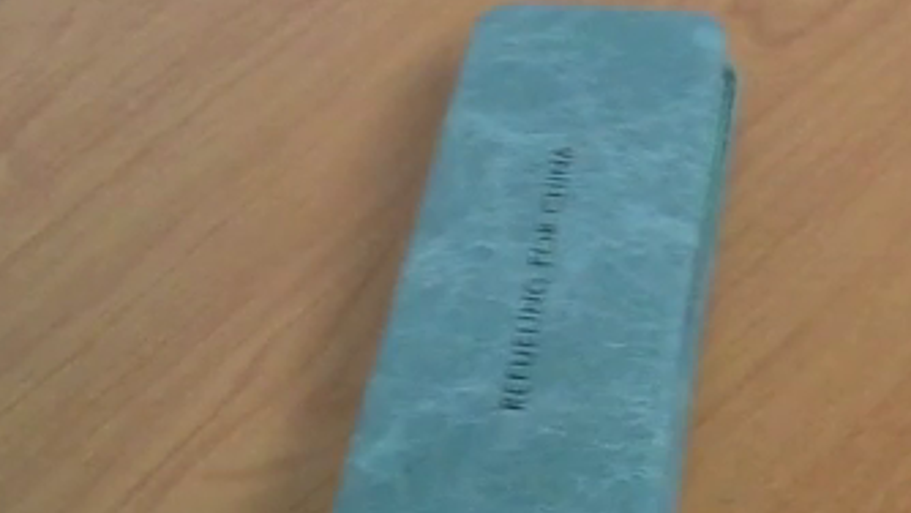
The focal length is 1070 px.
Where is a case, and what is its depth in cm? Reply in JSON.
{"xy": [541, 383], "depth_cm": 22.0}
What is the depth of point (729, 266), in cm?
26.8
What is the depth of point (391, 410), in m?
0.22
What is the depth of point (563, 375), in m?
0.22
